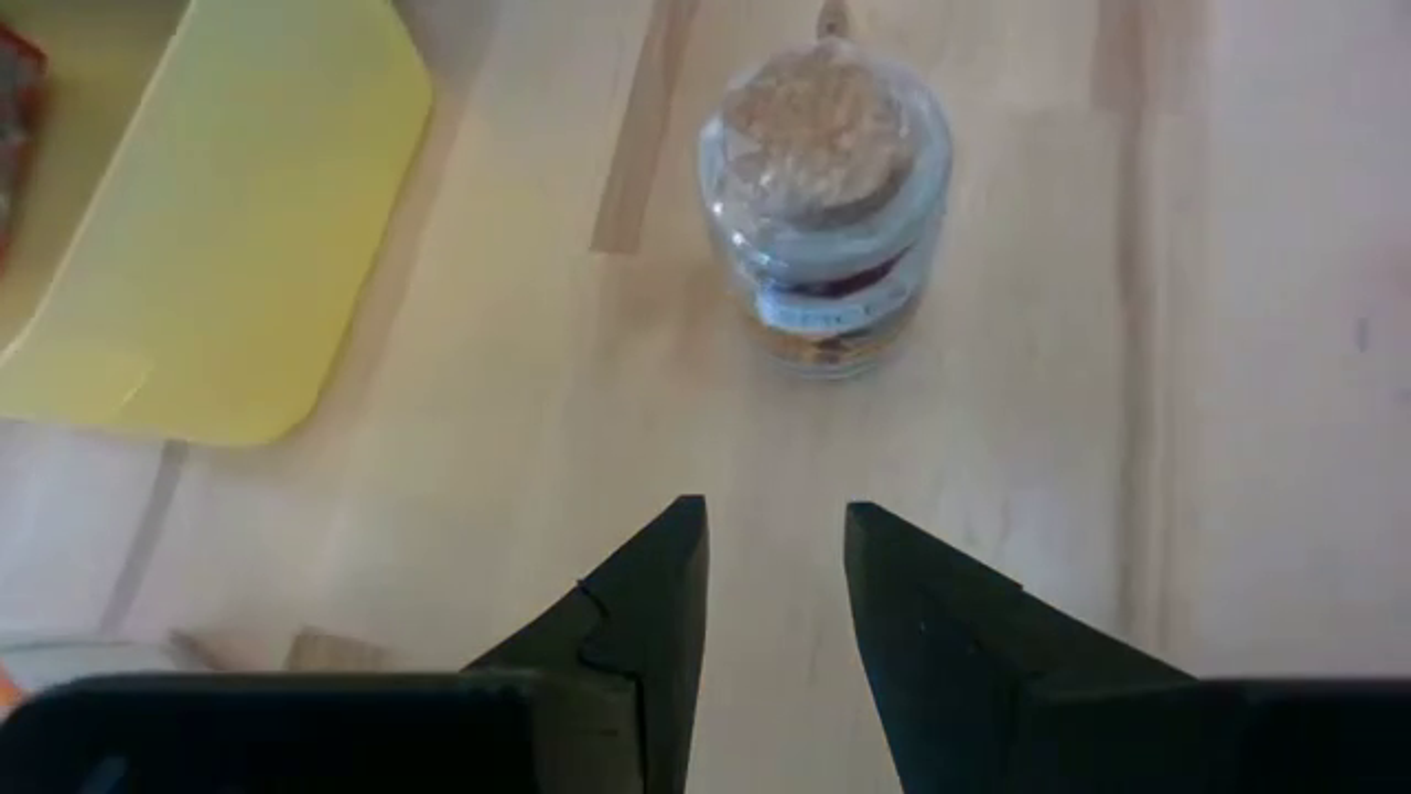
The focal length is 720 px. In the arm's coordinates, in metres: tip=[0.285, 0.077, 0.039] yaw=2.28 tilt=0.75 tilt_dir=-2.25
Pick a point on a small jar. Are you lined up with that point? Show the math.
Small jar: at (825, 140)
Where the gripper would land, going straight down: (793, 565)
Offset right in the image ~ 0.011 m
Offset up in the image ~ 0.050 m
Image right, in the arm's axes = (cos(yaw), sin(yaw)) = (cos(2.28), sin(2.28)) = (-0.651, 0.759)
Image up, in the arm's axes = (-sin(yaw), cos(yaw)) = (-0.759, -0.651)
Move = offset right * image right + offset up * image up = 0.011 * (-0.651, 0.759) + 0.050 * (-0.759, -0.651) = (-0.045, -0.024) m
New position = tip + move = (0.285, 0.077) + (-0.045, -0.024) = (0.240, 0.053) m
Distance to move = sqrt((-0.045)**2 + (-0.024)**2) = 0.051 m
Lined up (within 0.02 m)? 0.051 >= 0.02, so no
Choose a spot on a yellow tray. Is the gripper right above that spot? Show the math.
Yellow tray: at (243, 106)
Where the gripper would land, going straight down: (793, 565)
Offset right in the image ~ -0.092 m
Offset up in the image ~ 0.075 m
Image right, in the arm's axes = (cos(yaw), sin(yaw)) = (cos(2.28), sin(2.28)) = (-0.651, 0.759)
Image up, in the arm's axes = (-sin(yaw), cos(yaw)) = (-0.759, -0.651)
Move = offset right * image right + offset up * image up = -0.092 * (-0.651, 0.759) + 0.075 * (-0.759, -0.651) = (0.003, -0.119) m
New position = tip + move = (0.285, 0.077) + (0.003, -0.119) = (0.288, -0.042) m
Distance to move = sqrt(0.003**2 + (-0.119)**2) = 0.119 m
Lined up (within 0.02 m)? 0.119 >= 0.02, so no
